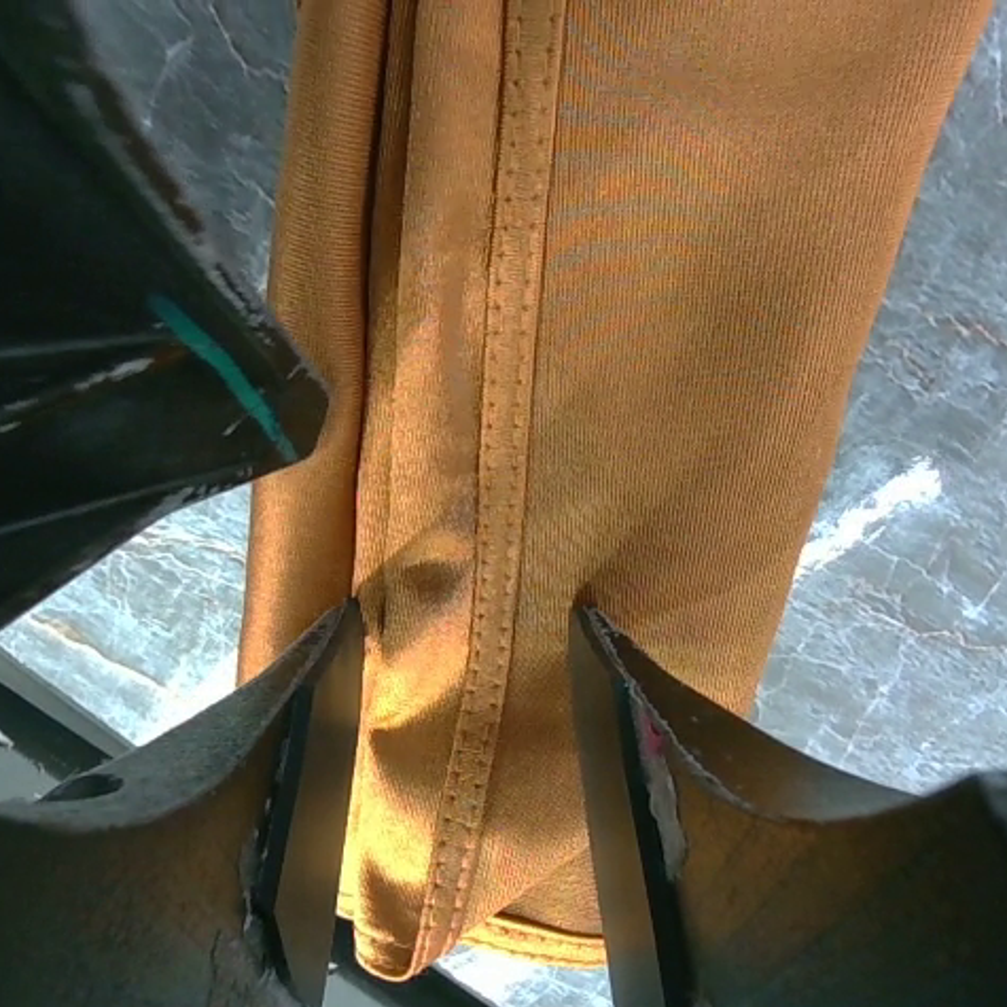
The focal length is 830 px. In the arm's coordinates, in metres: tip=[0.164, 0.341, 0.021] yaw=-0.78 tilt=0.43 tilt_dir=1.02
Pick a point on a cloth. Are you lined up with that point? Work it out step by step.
Cloth: at (586, 249)
Spot straight below the gripper: (464, 626)
Error right in the picture ~ 0.019 m
Error up in the picture ~ 0.065 m
Picture right, in the arm's axes = (cos(yaw), sin(yaw)) = (cos(-0.78), sin(-0.78)) = (0.711, -0.703)
Picture up, in the arm's axes = (-sin(yaw), cos(yaw)) = (0.703, 0.711)
Move = error right * picture right + error up * picture up = 0.019 * (0.711, -0.703) + 0.065 * (0.703, 0.711) = (0.059, 0.033) m
Goal = tip + move = (0.164, 0.341) + (0.059, 0.033) = (0.223, 0.374) m
Length of the move = sqrt(0.059**2 + 0.033**2) = 0.068 m
Lined up (within 0.02 m)? 0.068 >= 0.02, so no
